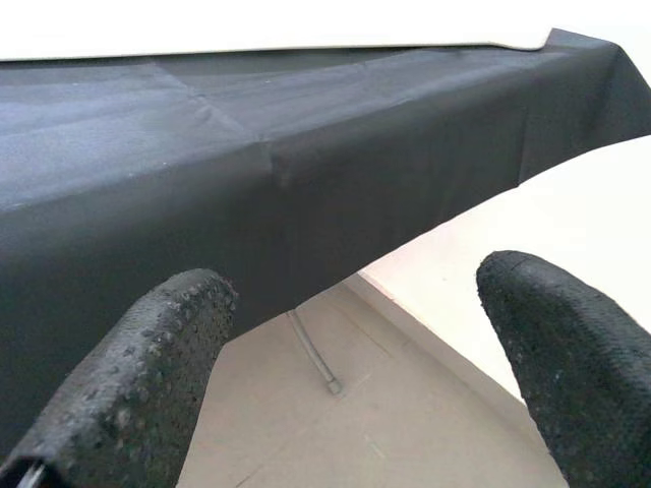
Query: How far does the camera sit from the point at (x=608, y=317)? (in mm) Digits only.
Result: 66
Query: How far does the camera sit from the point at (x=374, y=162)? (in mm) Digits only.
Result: 260
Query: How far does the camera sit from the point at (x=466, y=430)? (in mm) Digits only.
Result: 835
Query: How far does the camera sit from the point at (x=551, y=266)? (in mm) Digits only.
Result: 84
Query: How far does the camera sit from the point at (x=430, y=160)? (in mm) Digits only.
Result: 292
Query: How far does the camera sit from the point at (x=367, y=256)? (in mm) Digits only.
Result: 289
